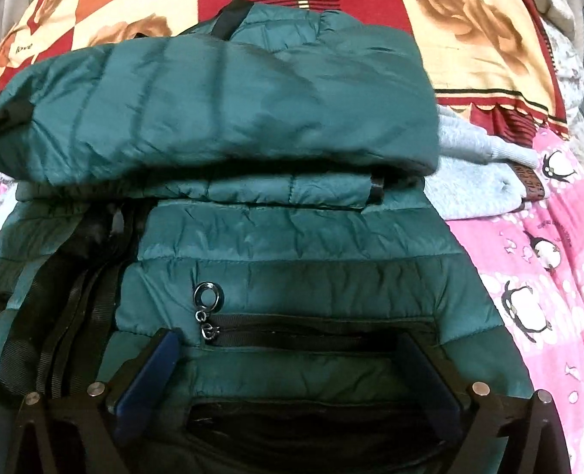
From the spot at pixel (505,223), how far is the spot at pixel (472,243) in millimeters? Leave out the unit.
80

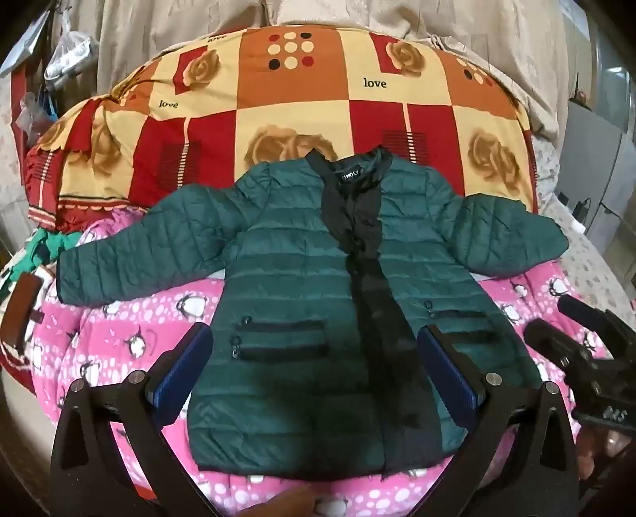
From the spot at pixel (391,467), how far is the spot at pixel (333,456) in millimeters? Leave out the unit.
56

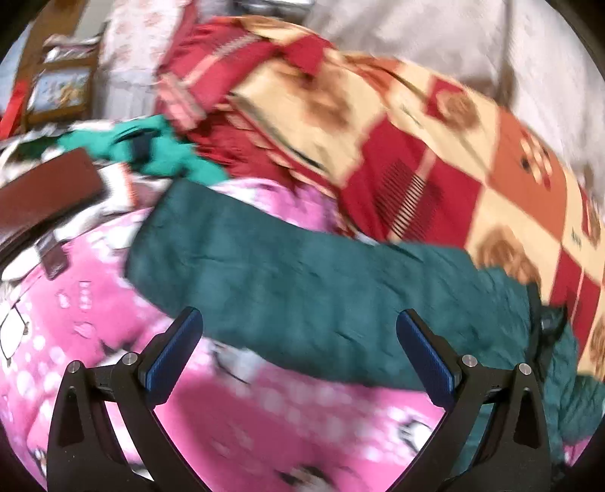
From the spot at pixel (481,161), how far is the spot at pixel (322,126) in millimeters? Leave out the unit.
342

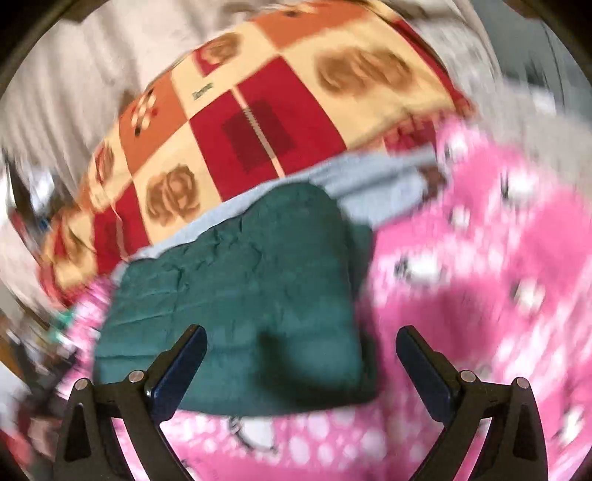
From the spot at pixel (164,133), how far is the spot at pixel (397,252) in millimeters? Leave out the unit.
594

